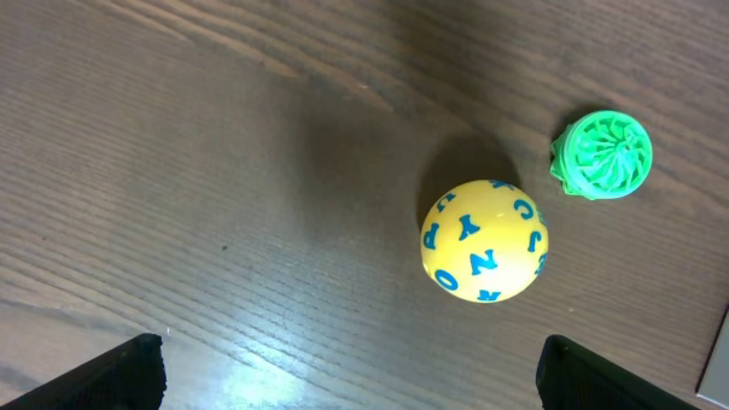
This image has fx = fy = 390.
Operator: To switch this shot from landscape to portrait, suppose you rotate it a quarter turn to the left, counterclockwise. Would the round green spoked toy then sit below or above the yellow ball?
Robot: Above
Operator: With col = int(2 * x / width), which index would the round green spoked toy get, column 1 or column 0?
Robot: Column 1
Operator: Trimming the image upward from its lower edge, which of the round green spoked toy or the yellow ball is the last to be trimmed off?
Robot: The round green spoked toy
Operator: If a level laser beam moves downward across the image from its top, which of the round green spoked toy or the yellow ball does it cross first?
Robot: The round green spoked toy
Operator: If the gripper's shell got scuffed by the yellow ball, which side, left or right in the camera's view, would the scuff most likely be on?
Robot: Right
